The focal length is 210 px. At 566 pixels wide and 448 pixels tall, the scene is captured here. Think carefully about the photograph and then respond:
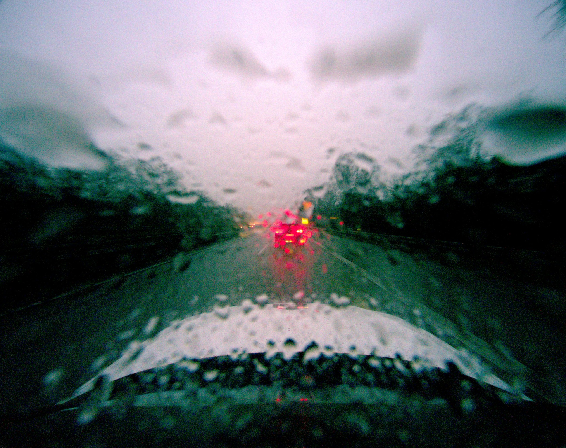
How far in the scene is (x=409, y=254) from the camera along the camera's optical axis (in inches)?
414

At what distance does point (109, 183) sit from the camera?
728 centimetres

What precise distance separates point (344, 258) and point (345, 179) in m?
41.9

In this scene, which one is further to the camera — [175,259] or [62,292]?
[175,259]

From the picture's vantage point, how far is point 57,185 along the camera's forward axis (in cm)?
649

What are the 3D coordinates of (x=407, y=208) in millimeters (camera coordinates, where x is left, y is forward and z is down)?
(-10847, 19050, -1229)

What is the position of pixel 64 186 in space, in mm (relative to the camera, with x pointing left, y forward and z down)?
(6946, 6615, -1122)

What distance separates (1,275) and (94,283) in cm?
219

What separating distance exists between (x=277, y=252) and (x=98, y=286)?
306 inches

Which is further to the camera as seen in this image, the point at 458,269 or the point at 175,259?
the point at 175,259

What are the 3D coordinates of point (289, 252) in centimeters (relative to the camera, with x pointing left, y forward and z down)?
(-13, 1191, 166)

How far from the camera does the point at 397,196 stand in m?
60.1

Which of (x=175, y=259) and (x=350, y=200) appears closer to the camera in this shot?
(x=175, y=259)

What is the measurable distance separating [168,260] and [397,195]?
6367 centimetres

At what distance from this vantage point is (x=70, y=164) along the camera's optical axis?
21.9 ft

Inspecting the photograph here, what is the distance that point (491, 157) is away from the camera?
6.56 m

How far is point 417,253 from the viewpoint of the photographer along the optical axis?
33.3 ft

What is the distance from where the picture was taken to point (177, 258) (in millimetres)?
9538

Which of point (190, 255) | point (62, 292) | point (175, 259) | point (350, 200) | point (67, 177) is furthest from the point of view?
point (350, 200)

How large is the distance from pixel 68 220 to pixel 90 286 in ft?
9.47

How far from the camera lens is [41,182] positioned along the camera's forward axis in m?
6.38

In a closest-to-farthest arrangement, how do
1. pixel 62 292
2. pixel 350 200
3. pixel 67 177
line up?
1. pixel 62 292
2. pixel 67 177
3. pixel 350 200

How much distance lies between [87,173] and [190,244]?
23.5 feet
